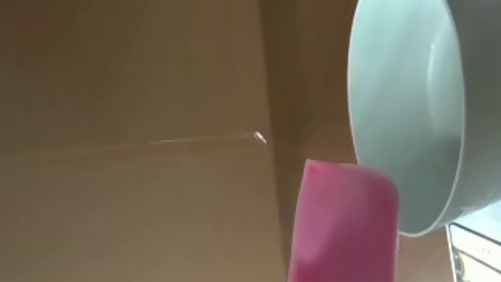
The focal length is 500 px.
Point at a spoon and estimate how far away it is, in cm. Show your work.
Position in the image: (342, 251)
Edge pixels: (292, 258), (393, 274)
Size in the image = √((393 − 292)² + (274 − 258)²) = 102 px
Physical size ≈ 2.3 cm
Distance from the camera = focal length × physical size ÷ size in the image = 500 × 2.3 ÷ 102 = 11.3 cm
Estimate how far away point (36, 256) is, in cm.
95.0
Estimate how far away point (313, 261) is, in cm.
10.9
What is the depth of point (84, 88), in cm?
93.2
